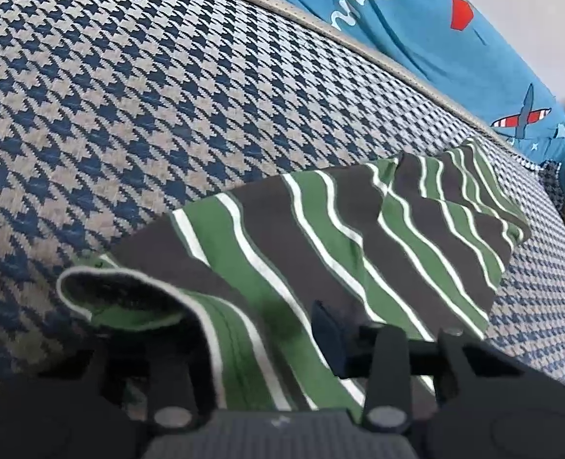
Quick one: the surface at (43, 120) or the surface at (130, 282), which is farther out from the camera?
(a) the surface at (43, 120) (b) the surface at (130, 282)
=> a
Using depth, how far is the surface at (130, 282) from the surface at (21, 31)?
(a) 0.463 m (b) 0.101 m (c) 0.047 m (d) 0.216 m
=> d
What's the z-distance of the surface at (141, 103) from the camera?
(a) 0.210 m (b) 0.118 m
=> a
